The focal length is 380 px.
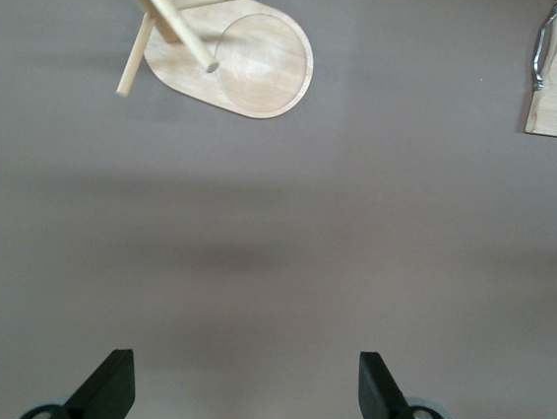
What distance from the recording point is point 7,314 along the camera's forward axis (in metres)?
0.520

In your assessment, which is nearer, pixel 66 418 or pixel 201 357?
pixel 66 418

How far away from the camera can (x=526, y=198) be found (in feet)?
2.003

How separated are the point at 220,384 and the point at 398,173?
1.407 feet

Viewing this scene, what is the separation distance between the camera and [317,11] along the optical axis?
49.0 cm

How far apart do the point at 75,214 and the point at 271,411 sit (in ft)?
1.447

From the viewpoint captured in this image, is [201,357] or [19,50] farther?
[201,357]

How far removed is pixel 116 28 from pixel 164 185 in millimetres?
200

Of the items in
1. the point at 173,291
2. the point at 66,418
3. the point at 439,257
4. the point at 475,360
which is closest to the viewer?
the point at 66,418

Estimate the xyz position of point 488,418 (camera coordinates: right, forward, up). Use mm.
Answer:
(398, 720, -395)

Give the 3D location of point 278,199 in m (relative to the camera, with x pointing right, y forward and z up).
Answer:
(-0.001, 0.543, 0.014)

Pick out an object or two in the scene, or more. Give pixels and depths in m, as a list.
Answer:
- rack (261, 70): 0.491 m

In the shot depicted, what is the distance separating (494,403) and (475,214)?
1.260 feet

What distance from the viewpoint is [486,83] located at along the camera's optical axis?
21.71 inches

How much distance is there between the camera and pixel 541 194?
614 millimetres

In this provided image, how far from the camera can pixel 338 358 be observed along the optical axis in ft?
2.062

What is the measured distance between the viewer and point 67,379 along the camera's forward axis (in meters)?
0.559

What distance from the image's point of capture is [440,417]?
0.344 ft
